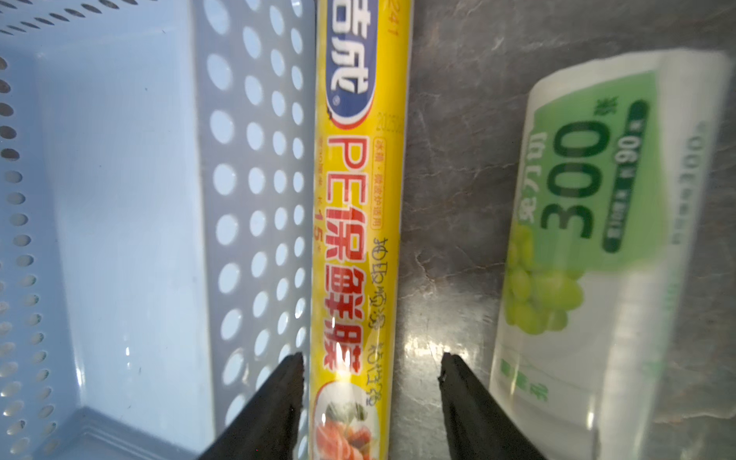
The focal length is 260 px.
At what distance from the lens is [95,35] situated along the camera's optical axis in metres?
0.163

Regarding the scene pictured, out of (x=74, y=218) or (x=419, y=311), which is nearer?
(x=419, y=311)

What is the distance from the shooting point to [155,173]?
0.552ft

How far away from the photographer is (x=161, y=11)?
0.148 m

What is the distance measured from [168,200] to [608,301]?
222 mm

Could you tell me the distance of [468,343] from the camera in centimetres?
13.4

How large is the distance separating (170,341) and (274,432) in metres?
0.160

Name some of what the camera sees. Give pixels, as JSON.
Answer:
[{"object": "basket", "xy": [255, 157]}, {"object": "roll", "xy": [358, 238]}]

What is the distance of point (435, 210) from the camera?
13.0 cm

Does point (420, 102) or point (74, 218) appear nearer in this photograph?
point (420, 102)

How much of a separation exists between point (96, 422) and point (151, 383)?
0.084 metres

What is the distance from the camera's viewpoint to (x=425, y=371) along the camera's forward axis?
0.142 meters

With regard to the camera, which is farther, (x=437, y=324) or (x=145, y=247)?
(x=145, y=247)

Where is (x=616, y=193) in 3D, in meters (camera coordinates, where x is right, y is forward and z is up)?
(0.071, 0.075, 0.010)

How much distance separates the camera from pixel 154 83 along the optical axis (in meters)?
0.158

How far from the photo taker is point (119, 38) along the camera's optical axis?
0.522 feet

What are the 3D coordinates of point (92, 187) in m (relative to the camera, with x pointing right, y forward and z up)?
(-0.196, 0.186, 0.028)

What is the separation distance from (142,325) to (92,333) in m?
0.061
